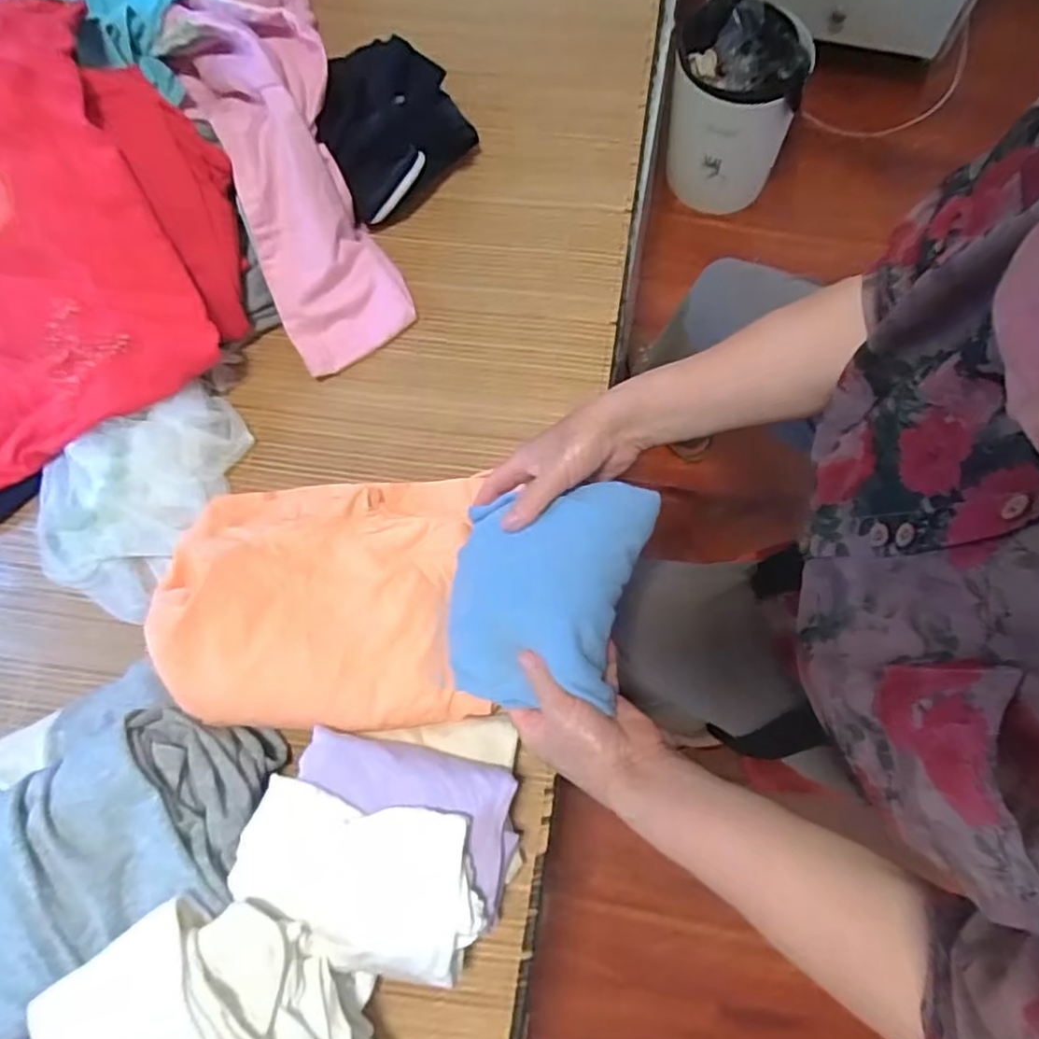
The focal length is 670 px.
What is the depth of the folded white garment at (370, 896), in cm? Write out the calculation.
Endpoints: (236, 854), (481, 910)
Physical size ≈ 19.5 cm
Size in pixels = sqrt((481 - 236)^2 + (910 - 854)^2) = 251 px
Depth = focal length * physical size / size in pixels = 670 * 19.5 / 251 = 52.1 cm
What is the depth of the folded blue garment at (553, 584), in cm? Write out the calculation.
Endpoints: (608, 481), (608, 715)
Physical size ≈ 17.3 cm
Size in pixels = 715 - 481 = 234 px
Depth = focal length * physical size / size in pixels = 670 * 17.3 / 234 = 49.5 cm
